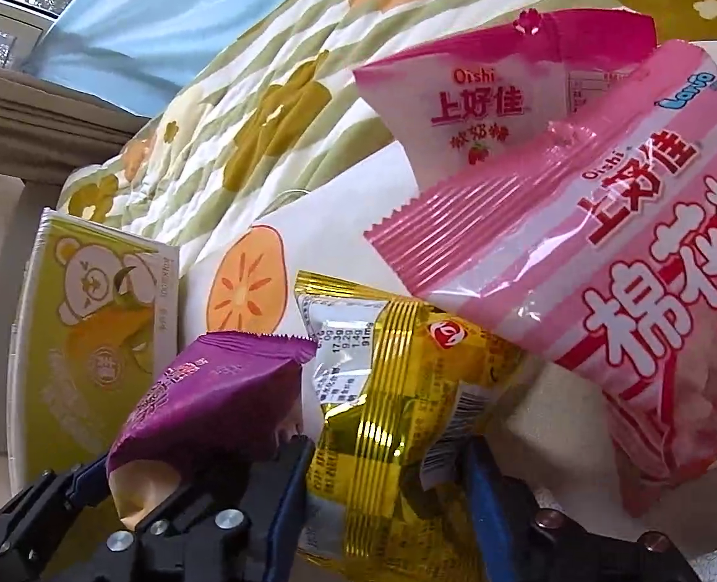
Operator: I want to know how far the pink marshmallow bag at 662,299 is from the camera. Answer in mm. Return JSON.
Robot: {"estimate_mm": 61}
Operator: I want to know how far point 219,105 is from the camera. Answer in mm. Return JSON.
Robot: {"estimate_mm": 754}
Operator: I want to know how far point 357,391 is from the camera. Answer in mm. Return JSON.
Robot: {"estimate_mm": 101}
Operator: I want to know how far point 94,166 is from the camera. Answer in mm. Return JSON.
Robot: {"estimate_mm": 1041}
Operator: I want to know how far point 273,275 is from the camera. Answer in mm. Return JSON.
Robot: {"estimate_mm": 217}
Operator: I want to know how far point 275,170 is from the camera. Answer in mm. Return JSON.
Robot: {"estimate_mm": 544}
